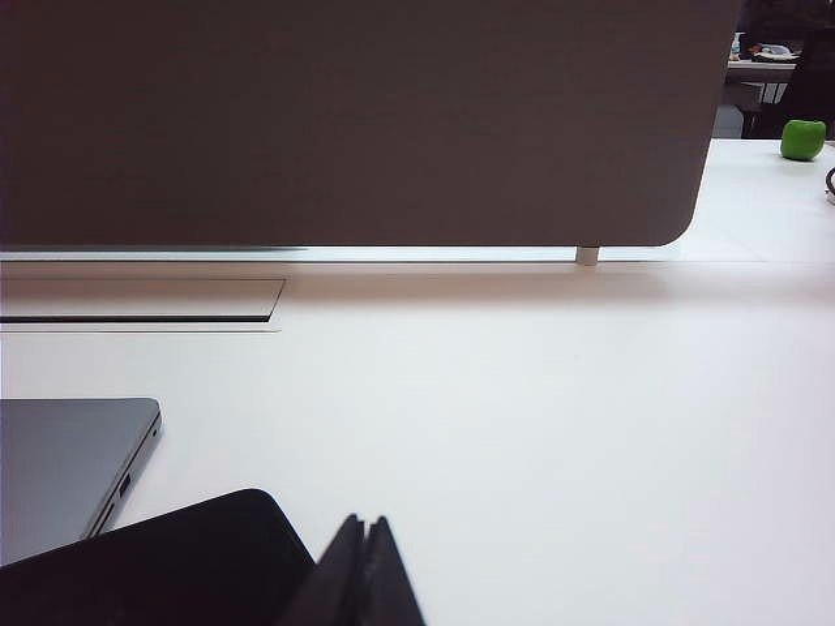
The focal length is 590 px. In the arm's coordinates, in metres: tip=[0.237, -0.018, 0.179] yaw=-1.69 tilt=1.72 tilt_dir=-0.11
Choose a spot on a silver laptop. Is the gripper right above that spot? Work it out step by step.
Silver laptop: at (73, 455)
Going straight down, the gripper lands: below the picture
Offset right in the picture ≈ -0.184 m
Offset up in the picture ≈ 0.191 m
Picture right, in the arm's axes = (cos(yaw), sin(yaw)) = (cos(-1.69), sin(-1.69)) = (-0.119, -0.993)
Picture up, in the arm's axes = (-sin(yaw), cos(yaw)) = (0.993, -0.119)
Move = offset right * picture right + offset up * picture up = -0.184 * (-0.119, -0.993) + 0.191 * (0.993, -0.119) = (0.212, 0.160) m
Goal = tip + move = (0.237, -0.018) + (0.212, 0.160) = (0.449, 0.142) m
Distance to move = sqrt(0.212^2 + 0.160^2) = 0.266 m
Lined up (within 0.02 m)? 0.266 >= 0.02, so no
